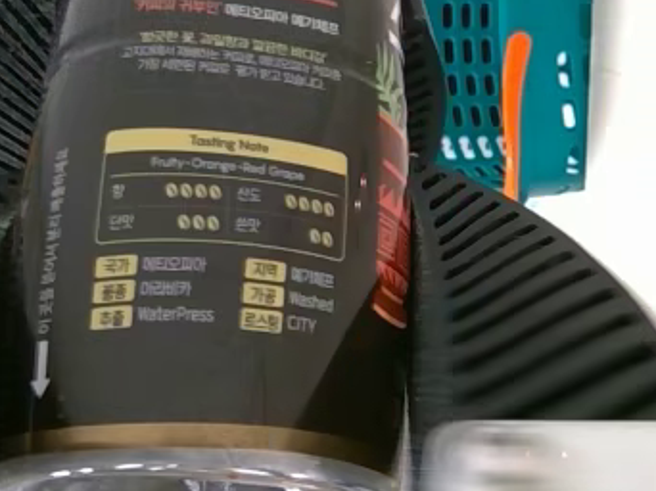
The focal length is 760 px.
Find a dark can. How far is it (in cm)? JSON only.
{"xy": [215, 217], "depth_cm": 9.0}
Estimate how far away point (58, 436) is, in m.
0.08
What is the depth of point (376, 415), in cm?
9.1
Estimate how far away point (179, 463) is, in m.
0.08
